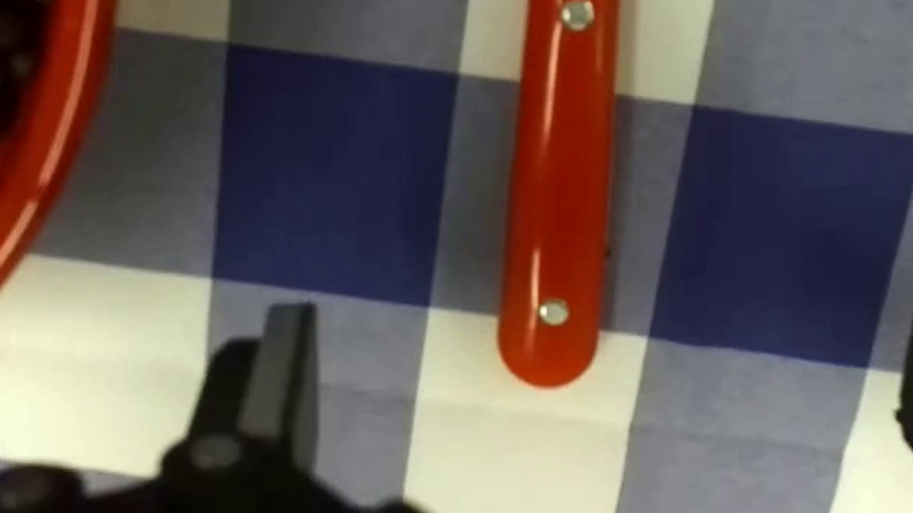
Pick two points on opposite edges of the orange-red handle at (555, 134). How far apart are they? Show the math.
Real span ~ 1.6 cm
Edge pixels: (517, 131), (611, 139)
Apparent span = sqrt((611 - 517)**2 + (139 - 131)**2) = 94 px
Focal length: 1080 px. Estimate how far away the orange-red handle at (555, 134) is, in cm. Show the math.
Distance = focal length * real span / apparent span = 1080 * 1.6 / 94 = 18.4 cm
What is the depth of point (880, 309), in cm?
19.3
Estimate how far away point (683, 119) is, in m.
0.185
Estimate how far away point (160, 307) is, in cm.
20.0
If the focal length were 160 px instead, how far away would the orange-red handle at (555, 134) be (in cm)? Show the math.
Distance = focal length * real span / apparent span = 160 * 1.6 / 94 = 2.7 cm
